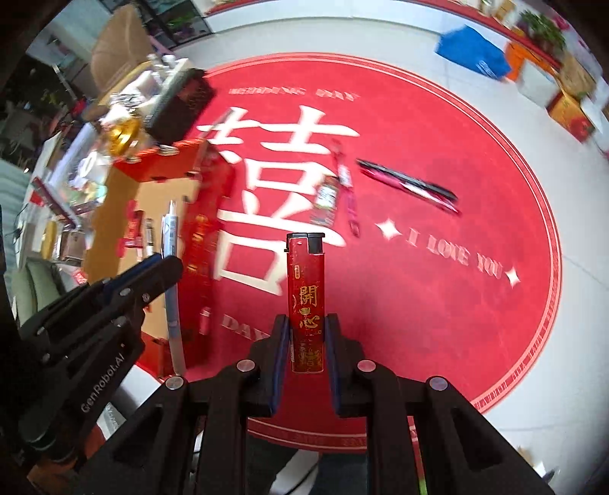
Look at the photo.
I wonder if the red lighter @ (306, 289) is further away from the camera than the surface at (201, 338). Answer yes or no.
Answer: no
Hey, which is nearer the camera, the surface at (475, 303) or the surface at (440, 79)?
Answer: the surface at (475, 303)
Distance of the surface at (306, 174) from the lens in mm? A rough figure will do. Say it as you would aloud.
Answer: three hundred six millimetres
